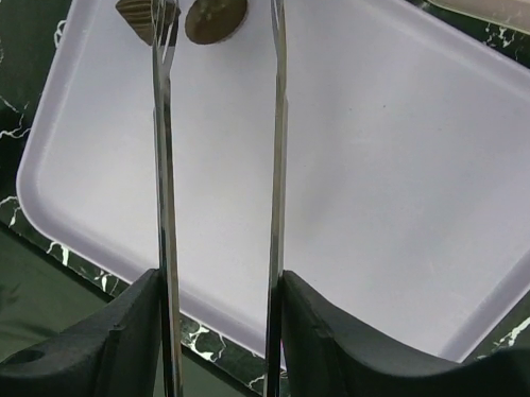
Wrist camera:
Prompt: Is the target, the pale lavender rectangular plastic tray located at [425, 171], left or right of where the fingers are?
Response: Right

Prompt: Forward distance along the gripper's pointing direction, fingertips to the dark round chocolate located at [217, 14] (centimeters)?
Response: 13.9 cm

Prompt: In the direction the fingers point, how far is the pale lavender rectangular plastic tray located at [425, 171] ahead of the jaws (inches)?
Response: 3.8 in

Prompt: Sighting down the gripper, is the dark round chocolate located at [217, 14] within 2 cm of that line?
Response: No

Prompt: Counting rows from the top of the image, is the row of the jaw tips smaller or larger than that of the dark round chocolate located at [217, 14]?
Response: Larger

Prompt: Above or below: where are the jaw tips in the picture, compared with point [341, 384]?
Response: Above

